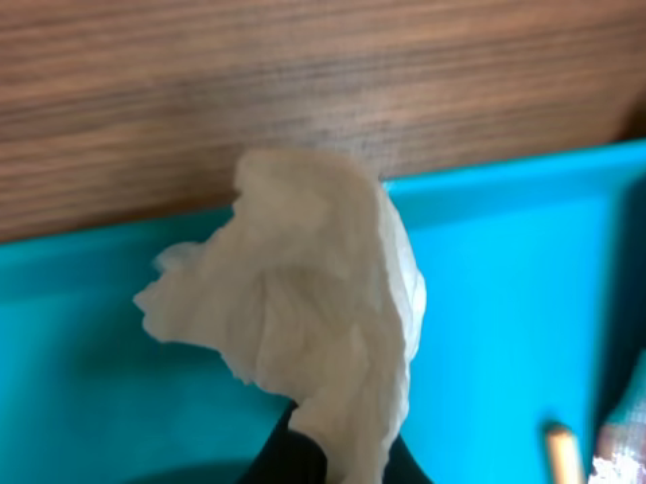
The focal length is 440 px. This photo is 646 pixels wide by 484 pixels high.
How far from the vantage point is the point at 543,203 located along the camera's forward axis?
0.410 feet

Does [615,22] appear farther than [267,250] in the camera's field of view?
Yes

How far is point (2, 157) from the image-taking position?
11.3 cm

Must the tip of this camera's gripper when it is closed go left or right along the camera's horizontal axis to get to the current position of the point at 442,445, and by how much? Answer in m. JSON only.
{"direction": "right", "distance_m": 0.033}

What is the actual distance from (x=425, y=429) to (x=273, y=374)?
5.5cm

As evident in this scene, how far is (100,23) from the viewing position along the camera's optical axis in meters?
0.11

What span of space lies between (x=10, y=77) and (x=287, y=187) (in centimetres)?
7.8

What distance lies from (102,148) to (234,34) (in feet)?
0.15

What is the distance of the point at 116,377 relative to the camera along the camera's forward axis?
0.12 metres

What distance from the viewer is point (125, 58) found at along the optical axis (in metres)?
0.12

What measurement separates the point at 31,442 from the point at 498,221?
13.9 cm

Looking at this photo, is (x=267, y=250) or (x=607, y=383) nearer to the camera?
(x=267, y=250)

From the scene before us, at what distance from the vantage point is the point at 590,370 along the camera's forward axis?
0.432ft

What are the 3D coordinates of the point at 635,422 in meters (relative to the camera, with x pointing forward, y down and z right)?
(0.117, 0.050, 0.087)

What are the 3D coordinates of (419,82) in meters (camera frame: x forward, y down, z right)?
(0.124, -0.045, 0.028)

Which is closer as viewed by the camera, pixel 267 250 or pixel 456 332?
pixel 267 250

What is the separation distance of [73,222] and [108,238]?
0.071 ft

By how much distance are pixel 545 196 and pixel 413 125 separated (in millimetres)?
43

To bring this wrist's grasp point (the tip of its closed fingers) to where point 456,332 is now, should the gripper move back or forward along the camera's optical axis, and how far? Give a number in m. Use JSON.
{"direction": "forward", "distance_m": 0.030}

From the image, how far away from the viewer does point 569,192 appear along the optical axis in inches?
4.85

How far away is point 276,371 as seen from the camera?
100 millimetres

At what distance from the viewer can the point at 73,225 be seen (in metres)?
0.12

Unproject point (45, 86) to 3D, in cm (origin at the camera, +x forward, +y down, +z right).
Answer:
(11.3, -4.0, -7.1)

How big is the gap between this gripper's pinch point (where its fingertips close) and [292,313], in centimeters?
2.0

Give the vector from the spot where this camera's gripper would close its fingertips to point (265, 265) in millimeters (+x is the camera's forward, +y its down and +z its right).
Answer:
(8, -28, -15)
